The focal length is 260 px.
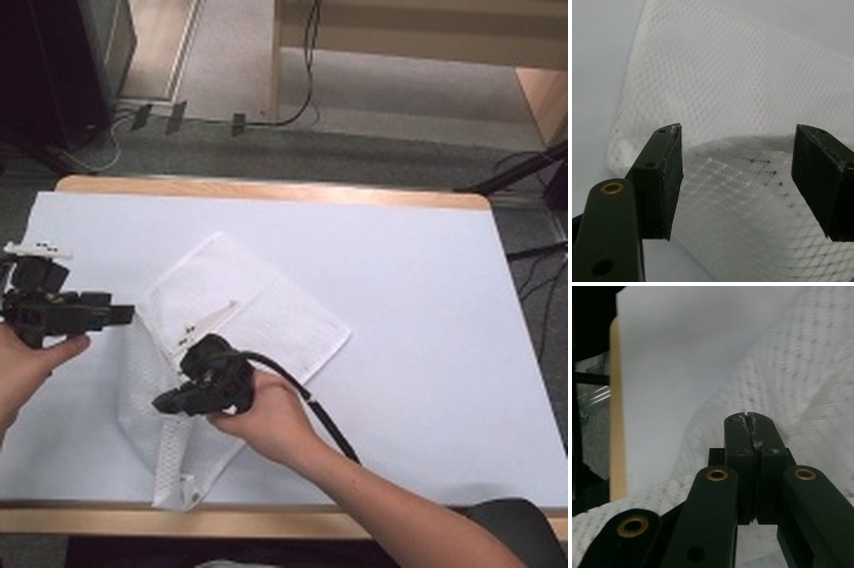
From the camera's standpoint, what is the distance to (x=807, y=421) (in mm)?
159

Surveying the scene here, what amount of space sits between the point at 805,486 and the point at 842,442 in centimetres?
9.1

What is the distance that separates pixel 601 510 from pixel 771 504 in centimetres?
10.3

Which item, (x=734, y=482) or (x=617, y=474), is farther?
(x=617, y=474)

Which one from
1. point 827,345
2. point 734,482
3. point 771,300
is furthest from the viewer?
point 771,300

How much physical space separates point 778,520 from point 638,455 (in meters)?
0.138

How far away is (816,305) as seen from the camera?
0.186 meters

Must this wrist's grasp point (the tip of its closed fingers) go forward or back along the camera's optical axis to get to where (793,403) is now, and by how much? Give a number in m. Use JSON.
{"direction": "forward", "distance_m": 0.055}

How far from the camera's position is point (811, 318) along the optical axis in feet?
0.607

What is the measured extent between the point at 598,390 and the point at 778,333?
1172 millimetres

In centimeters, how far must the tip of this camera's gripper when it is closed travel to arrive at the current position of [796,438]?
5.8

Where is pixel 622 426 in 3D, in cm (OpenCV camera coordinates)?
(-7.3, 0.0, 21.6)

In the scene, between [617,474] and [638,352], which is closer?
[617,474]

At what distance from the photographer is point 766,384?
178 mm

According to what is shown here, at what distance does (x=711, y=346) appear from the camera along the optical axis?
0.213 meters

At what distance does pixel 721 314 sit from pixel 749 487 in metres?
0.187

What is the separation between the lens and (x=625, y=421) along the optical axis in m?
0.217

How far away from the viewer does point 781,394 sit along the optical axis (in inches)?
6.72

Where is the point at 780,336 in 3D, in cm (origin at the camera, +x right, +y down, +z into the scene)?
(5.1, -6.8, 18.9)

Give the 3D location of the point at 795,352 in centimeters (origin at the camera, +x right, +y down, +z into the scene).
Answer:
(6.0, -5.4, 18.0)

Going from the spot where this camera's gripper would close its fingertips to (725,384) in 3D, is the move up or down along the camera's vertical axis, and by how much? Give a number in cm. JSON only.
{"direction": "up", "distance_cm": 3.8}

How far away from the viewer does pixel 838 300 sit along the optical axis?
0.592ft

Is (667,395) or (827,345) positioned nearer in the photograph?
(827,345)

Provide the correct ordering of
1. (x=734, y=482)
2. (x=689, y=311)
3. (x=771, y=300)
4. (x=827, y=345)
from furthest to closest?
(x=689, y=311)
(x=771, y=300)
(x=827, y=345)
(x=734, y=482)

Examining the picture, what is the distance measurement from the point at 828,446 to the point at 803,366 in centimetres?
6.1

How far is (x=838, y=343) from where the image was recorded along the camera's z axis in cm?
17.1

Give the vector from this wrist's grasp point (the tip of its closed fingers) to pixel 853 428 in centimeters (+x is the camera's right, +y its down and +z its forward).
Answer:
(6.6, -0.5, 3.3)
